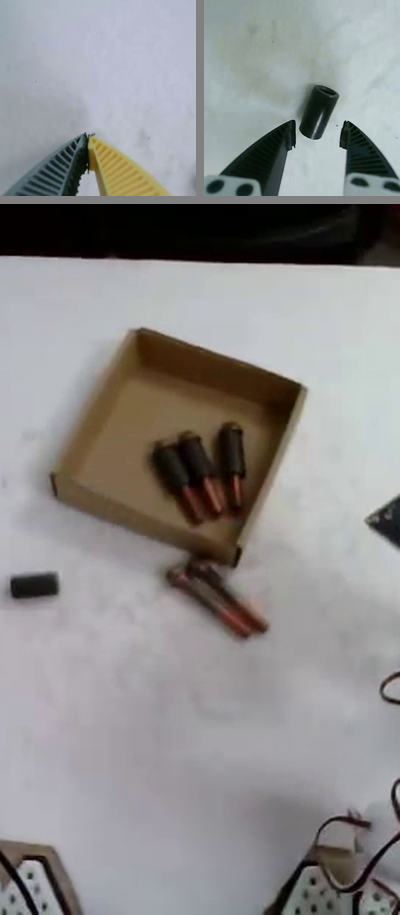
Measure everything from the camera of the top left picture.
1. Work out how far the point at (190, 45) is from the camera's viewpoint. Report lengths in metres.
Approx. 0.176 metres.
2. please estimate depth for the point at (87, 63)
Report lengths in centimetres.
Approx. 17.1 centimetres.
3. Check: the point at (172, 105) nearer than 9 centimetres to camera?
No.
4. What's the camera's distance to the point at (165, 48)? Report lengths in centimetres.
Approx. 17.6 centimetres.
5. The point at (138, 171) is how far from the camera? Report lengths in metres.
Approx. 0.099 metres.
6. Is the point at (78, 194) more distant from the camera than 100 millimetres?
Yes.
